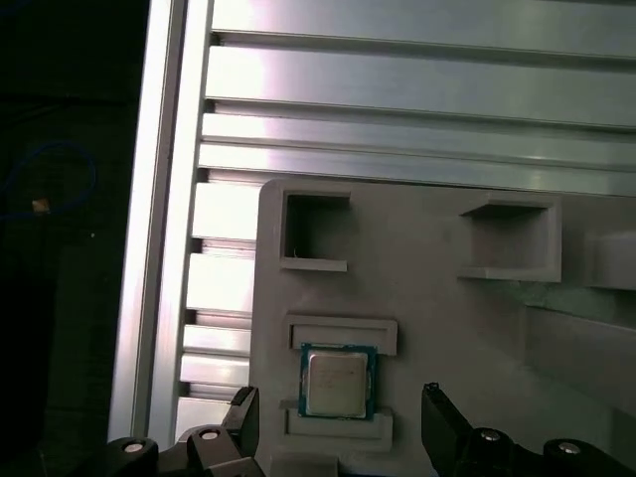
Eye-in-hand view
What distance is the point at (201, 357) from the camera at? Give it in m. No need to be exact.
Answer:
0.22 meters
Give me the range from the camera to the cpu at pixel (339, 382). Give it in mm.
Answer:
195 millimeters
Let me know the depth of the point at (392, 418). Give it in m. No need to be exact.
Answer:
0.20 meters
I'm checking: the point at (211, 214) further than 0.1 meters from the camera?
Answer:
Yes
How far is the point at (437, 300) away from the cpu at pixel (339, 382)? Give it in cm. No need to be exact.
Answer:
7 centimeters
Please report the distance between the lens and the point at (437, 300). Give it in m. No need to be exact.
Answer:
0.21 meters
